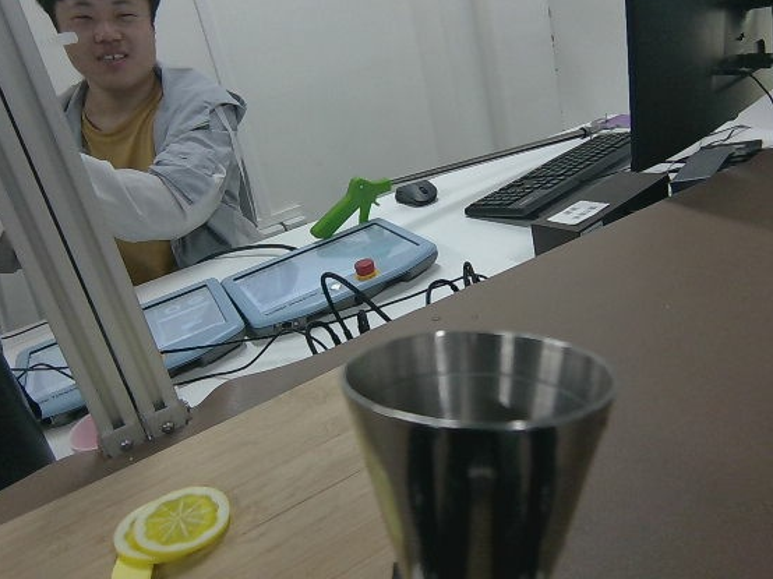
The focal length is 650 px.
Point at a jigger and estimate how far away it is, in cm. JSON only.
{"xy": [479, 426], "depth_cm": 15.4}
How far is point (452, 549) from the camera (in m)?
0.160
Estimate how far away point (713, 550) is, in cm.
33.9
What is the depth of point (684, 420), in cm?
43.2
